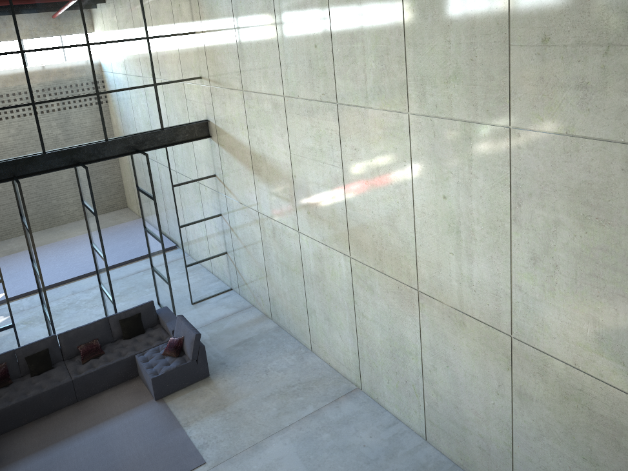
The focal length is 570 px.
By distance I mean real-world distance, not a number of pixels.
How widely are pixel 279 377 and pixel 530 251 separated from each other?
5420 mm

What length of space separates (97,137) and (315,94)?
4.69 metres

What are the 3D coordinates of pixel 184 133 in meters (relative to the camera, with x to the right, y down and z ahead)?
(-2.60, -2.04, 11.21)

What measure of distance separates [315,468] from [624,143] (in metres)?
5.69

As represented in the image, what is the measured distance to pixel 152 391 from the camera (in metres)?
9.53

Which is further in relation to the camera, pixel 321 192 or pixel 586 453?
pixel 321 192

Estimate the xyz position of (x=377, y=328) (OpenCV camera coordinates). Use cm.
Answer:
(91, 131, 837)

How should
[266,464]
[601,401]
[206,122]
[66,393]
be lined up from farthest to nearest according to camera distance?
[206,122], [66,393], [266,464], [601,401]

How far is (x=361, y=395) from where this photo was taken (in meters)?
9.20

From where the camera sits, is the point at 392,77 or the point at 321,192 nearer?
the point at 392,77

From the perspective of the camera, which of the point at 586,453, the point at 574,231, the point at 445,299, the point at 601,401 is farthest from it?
the point at 445,299

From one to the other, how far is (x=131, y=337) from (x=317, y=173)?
4772 millimetres

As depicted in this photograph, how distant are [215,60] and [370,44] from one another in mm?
4576

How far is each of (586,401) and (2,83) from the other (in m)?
9.48

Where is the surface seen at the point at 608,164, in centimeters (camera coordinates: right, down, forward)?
(245, -59, 466)

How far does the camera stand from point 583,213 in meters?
5.02

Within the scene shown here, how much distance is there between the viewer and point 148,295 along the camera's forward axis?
13.0 metres

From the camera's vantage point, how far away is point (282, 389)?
9.52m

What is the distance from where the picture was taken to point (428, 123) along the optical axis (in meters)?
6.24

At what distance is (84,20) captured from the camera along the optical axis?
958cm

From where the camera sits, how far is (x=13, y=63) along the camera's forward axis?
9.21m

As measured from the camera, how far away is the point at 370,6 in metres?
6.41

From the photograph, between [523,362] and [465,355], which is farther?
[465,355]
